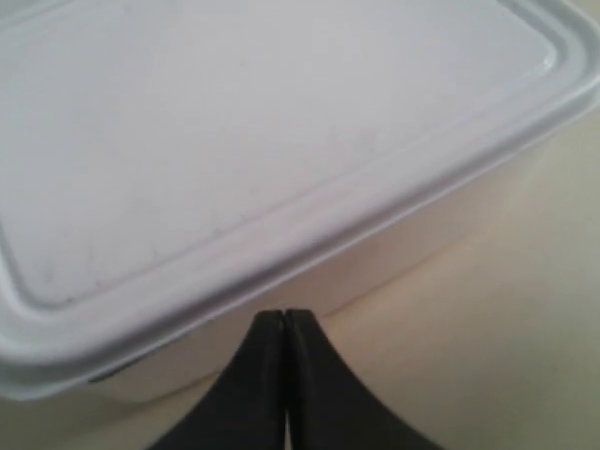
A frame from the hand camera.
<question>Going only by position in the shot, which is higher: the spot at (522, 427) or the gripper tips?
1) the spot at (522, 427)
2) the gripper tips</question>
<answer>2</answer>
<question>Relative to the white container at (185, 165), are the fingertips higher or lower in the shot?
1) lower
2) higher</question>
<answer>1</answer>
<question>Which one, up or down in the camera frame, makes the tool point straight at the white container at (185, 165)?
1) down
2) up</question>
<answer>2</answer>
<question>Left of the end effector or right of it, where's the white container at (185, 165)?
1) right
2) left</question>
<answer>2</answer>
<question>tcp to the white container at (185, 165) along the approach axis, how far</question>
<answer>1.7 cm</answer>
